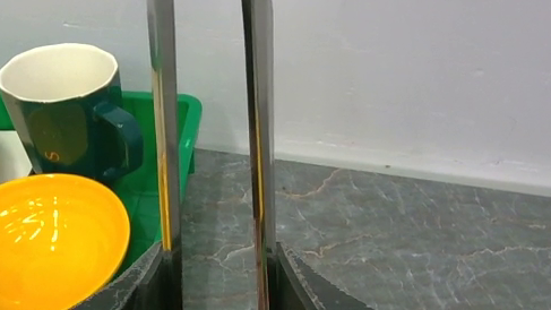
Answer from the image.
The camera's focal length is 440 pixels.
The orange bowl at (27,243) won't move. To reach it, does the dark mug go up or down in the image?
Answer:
down
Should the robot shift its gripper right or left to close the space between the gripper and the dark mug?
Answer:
left
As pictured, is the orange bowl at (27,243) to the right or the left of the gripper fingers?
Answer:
left
